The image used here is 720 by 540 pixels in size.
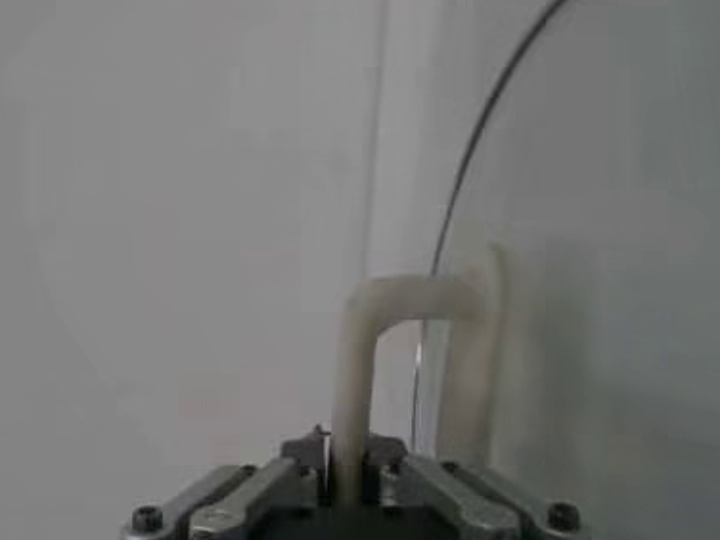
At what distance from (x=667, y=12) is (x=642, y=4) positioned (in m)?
0.01

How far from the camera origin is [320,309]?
0.54 meters

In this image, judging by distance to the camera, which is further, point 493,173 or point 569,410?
point 493,173

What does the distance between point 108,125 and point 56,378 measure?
20.9 centimetres

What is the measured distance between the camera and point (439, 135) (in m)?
0.37

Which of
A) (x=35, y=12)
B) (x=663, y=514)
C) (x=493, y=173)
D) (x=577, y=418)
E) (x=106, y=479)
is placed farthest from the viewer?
(x=106, y=479)

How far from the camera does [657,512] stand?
18.1 centimetres

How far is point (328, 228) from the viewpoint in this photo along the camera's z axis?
533 mm

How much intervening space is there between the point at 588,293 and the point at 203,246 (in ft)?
1.19

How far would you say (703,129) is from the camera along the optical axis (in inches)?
6.65

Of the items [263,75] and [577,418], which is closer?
[577,418]

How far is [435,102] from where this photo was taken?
1.245ft

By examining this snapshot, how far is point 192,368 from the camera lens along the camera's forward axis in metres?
0.52

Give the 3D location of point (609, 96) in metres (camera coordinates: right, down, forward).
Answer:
(0.079, -0.055, 0.210)

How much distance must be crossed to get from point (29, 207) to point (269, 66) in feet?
0.72

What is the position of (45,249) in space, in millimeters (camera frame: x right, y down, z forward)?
(-251, -16, 481)

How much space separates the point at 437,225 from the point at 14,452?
1.303 feet

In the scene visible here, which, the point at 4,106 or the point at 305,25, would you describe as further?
the point at 305,25

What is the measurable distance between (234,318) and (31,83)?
0.24m

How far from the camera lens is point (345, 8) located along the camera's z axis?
51.9 centimetres

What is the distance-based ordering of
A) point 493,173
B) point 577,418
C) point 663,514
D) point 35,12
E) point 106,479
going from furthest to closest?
point 106,479 > point 35,12 > point 493,173 > point 577,418 > point 663,514

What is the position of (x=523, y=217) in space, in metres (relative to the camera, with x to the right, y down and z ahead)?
(0.065, -0.021, 0.262)

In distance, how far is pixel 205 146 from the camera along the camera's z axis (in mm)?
504
